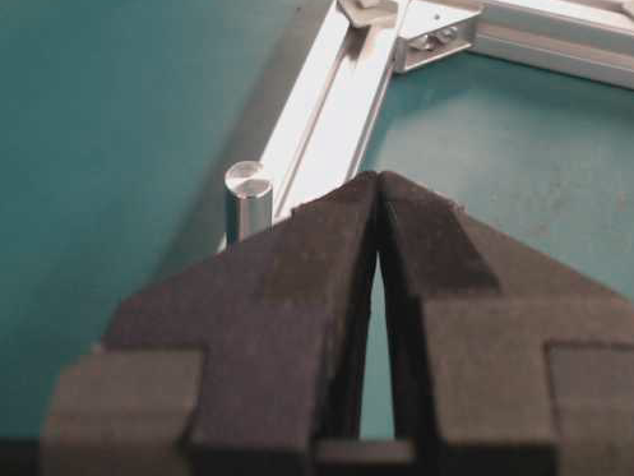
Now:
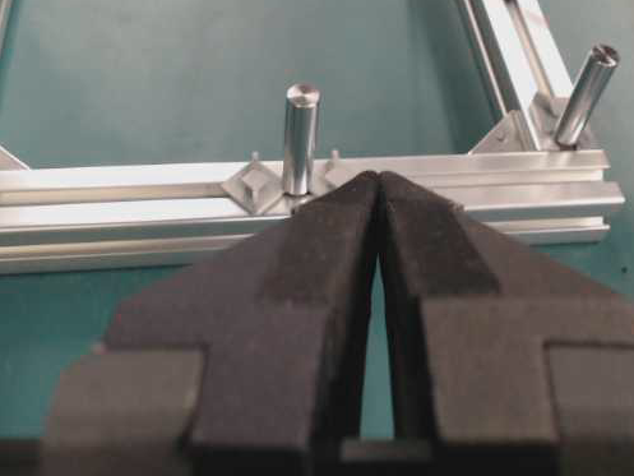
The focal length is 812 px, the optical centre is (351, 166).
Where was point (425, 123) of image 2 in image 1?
out of view
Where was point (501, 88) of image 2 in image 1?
out of view
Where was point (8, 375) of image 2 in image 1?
out of view
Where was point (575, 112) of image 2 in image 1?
out of view
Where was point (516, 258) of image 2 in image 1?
on the gripper
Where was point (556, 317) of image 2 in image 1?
on the gripper
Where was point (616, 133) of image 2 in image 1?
out of view
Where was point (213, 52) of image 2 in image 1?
out of view
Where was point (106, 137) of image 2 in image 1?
out of view
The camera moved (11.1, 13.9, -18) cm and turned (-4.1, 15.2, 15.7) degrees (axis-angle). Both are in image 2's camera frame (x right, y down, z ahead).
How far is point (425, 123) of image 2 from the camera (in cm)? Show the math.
Match in image 1: out of view, so can't triangulate
Depth ~ 40.2 cm
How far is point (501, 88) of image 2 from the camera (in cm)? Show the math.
Match in image 1: out of view, so can't triangulate
Depth ~ 40.3 cm
